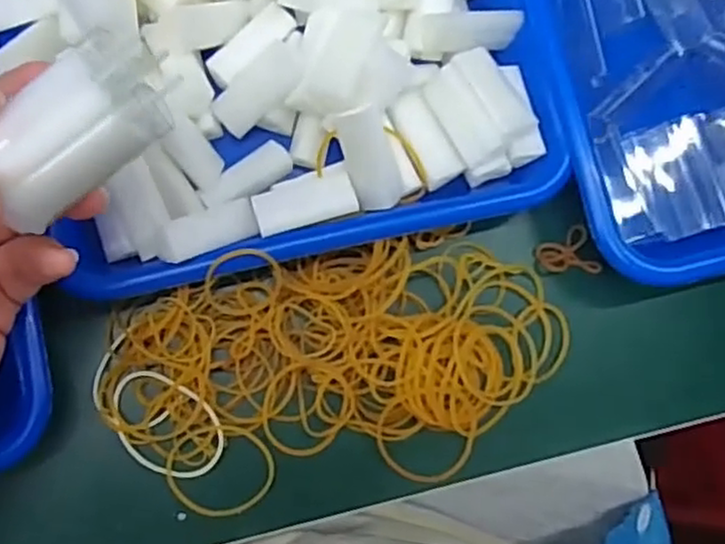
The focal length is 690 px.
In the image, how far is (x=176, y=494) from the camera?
1.002 ft

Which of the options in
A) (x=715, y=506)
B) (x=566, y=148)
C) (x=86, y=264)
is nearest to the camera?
(x=86, y=264)

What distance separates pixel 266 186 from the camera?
0.318m

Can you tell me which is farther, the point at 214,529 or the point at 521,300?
the point at 521,300

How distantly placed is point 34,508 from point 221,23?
240 millimetres

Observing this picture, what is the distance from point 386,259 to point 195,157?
0.099m

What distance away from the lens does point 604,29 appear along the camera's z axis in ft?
1.168

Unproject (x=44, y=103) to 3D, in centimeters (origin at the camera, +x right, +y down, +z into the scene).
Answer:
(-9.5, -5.0, 19.2)

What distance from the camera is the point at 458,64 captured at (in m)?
0.318

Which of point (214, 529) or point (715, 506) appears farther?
point (715, 506)

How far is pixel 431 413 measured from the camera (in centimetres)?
31.7

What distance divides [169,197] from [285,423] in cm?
11.7

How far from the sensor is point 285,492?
31.6 cm

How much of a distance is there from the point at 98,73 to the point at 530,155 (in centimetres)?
20.7

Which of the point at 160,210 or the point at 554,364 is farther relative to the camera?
the point at 554,364

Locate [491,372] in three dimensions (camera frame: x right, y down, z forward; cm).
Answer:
(5.8, 4.7, 33.6)

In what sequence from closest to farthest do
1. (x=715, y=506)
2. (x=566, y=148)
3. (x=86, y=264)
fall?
(x=86, y=264) < (x=566, y=148) < (x=715, y=506)

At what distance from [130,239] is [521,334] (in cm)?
18.8

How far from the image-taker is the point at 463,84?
1.040ft

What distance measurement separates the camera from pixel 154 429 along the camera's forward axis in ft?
1.009

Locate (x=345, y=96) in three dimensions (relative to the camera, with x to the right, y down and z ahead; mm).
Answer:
(-9, -76, 300)

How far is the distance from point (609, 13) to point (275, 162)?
7.07 inches

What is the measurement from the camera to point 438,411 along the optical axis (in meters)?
0.317
